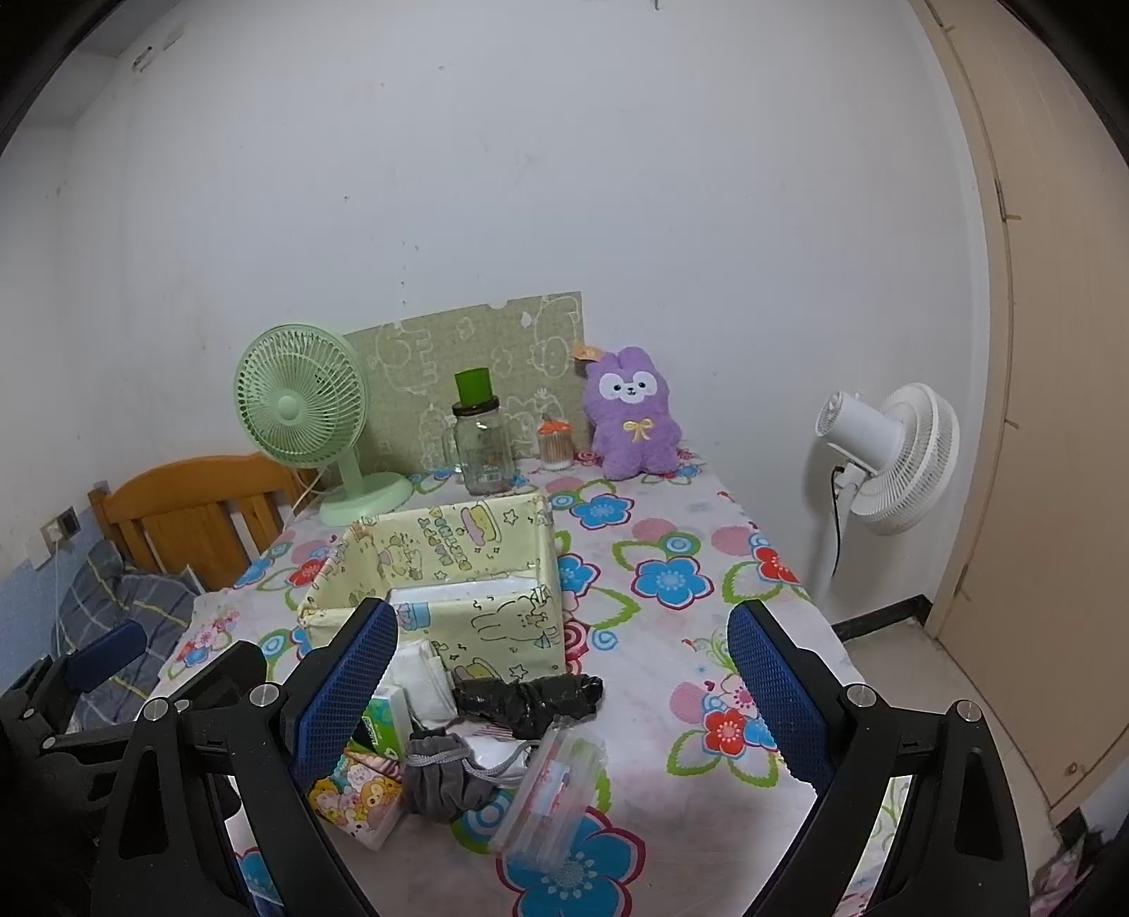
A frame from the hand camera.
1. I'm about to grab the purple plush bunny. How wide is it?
11.9 cm
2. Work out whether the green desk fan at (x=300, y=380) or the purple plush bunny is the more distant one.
the purple plush bunny
